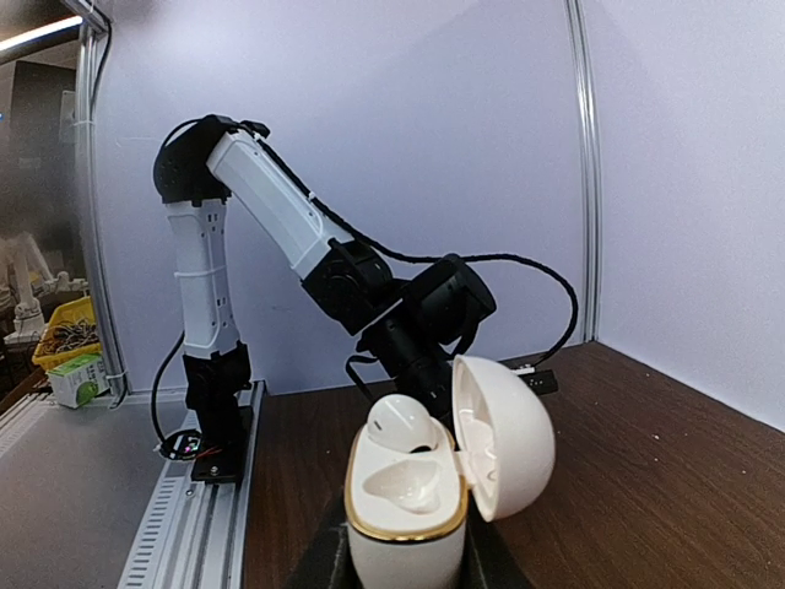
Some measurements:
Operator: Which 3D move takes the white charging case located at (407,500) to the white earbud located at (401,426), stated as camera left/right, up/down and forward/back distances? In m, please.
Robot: left 0.001 m / up 0.009 m / forward 0.015 m
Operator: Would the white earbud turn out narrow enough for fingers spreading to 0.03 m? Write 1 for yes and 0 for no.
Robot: 1
